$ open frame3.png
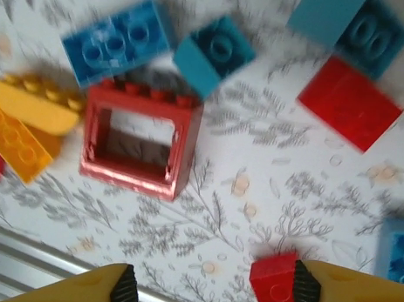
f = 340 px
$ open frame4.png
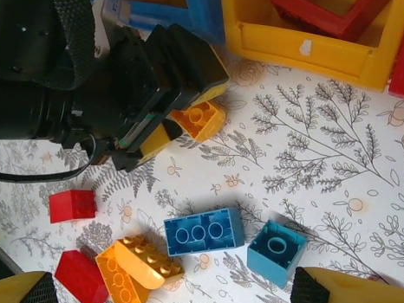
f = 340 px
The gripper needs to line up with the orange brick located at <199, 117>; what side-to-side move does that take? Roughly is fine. right by 26 mm
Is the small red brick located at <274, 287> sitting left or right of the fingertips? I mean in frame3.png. right
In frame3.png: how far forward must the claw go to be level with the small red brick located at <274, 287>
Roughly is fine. 87 mm
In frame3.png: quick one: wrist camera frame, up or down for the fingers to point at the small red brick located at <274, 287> down
